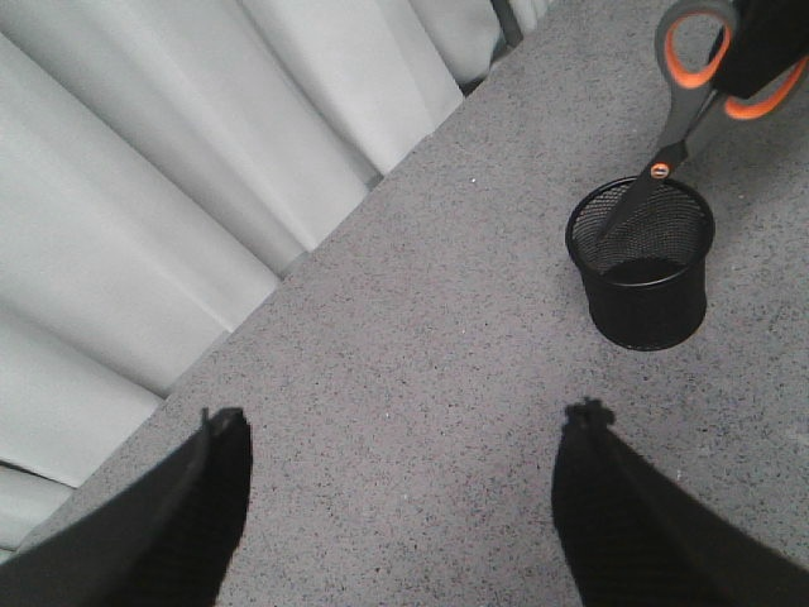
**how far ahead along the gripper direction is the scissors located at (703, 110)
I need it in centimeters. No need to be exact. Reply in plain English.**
Measured along the approach axis, the fingertips are short of the scissors located at (703, 110) by 25 centimeters.

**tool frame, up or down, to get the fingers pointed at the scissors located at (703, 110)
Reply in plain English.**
In the end effector's frame, pointing straight at the scissors located at (703, 110) requires the gripper to move up.

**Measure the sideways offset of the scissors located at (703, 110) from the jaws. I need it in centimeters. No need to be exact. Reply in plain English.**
Centering the tool tip on the scissors located at (703, 110) calls for a sideways translation of 17 centimeters right.

